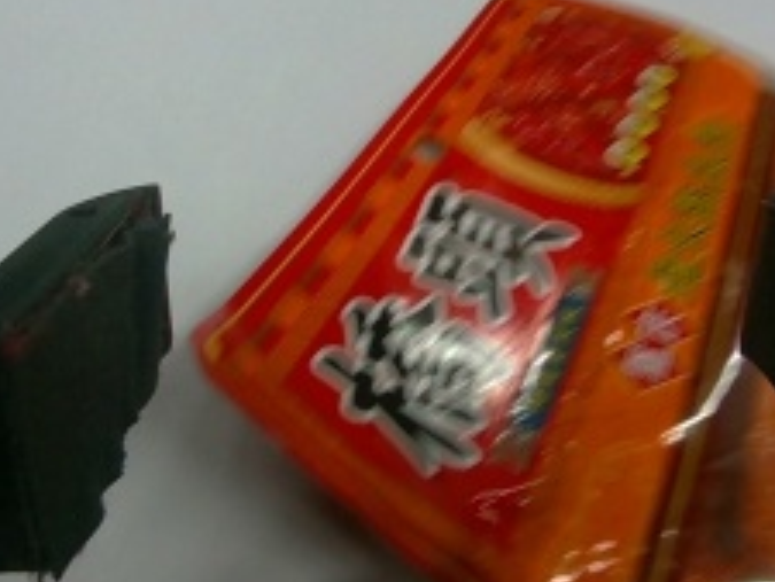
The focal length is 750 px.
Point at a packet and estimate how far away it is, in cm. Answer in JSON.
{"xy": [463, 346], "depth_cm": 14.0}
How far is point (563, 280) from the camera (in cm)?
15.3
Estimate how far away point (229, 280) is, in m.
0.156
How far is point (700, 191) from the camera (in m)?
0.169
